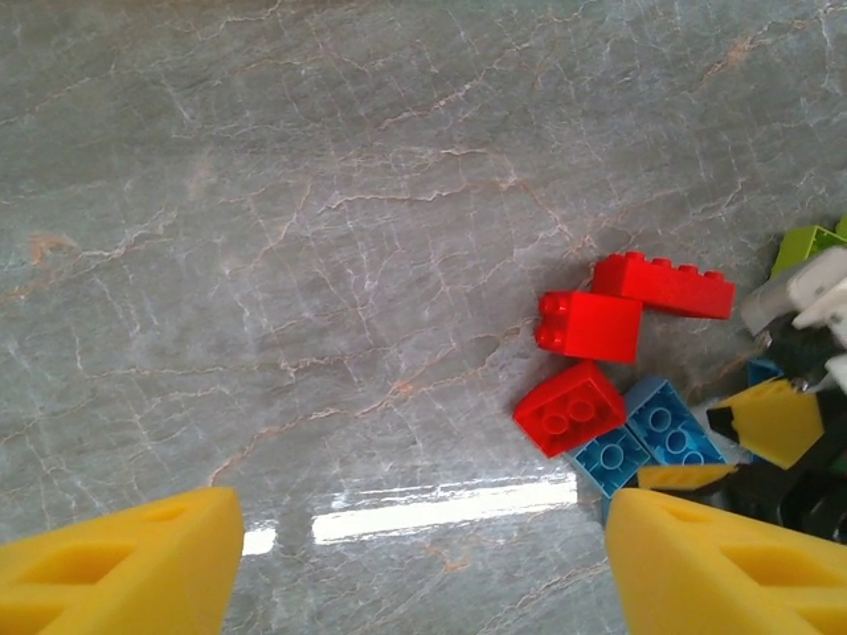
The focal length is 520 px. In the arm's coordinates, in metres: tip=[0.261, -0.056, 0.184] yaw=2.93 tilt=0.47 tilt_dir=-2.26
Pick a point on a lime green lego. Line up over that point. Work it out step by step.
Lime green lego: at (803, 241)
Spot straight below the gripper: (348, 376)
Offset right in the image ≈ 0.254 m
Offset up in the image ≈ 0.068 m
Image right, in the arm's axes = (cos(yaw), sin(yaw)) = (cos(2.93), sin(2.93)) = (-0.978, 0.210)
Image up, in the arm's axes = (-sin(yaw), cos(yaw)) = (-0.210, -0.978)
Move = offset right × image right + offset up × image up = 0.254 × (-0.978, 0.210) + 0.068 × (-0.210, -0.978) = (-0.263, -0.013) m
New position = tip + move = (0.261, -0.056) + (-0.263, -0.013) = (-0.002, -0.069) m
Distance to move = √((-0.263)² + (-0.013)²) = 0.263 m
Lined up to begin with (within 0.02 m)? 0.263 ≥ 0.02, so no
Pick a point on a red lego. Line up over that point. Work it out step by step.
Red lego: at (577, 404)
Spot straight below the gripper: (348, 376)
Offset right in the image ≈ 0.115 m
Offset up in the image ≈ -0.016 m
Image right, in the arm's axes = (cos(yaw), sin(yaw)) = (cos(2.93), sin(2.93)) = (-0.978, 0.210)
Image up, in the arm's axes = (-sin(yaw), cos(yaw)) = (-0.210, -0.978)
Move = offset right × image right + offset up × image up = 0.115 × (-0.978, 0.210) + (-0.016) × (-0.210, -0.978) = (-0.109, 0.040) m
New position = tip + move = (0.261, -0.056) + (-0.109, 0.040) = (0.152, -0.016) m
Distance to move = √((-0.109)² + 0.040²) = 0.116 m
Lined up to begin with (within 0.02 m)? 0.116 ≥ 0.02, so no
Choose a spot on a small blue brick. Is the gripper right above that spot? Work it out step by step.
Small blue brick: at (659, 420)
Spot straight below the gripper: (348, 376)
Offset right in the image ≈ 0.165 m
Offset up in the image ≈ -0.029 m
Image right, in the arm's axes = (cos(yaw), sin(yaw)) = (cos(2.93), sin(2.93)) = (-0.978, 0.210)
Image up, in the arm's axes = (-sin(yaw), cos(yaw)) = (-0.210, -0.978)
Move = offset right × image right + offset up × image up = 0.165 × (-0.978, 0.210) + (-0.029) × (-0.210, -0.978) = (-0.155, 0.063) m
New position = tip + move = (0.261, -0.056) + (-0.155, 0.063) = (0.106, 0.007) m
Distance to move = √((-0.155)² + 0.063²) = 0.167 m
Lined up (within 0.02 m)? 0.167 ≥ 0.02, so no
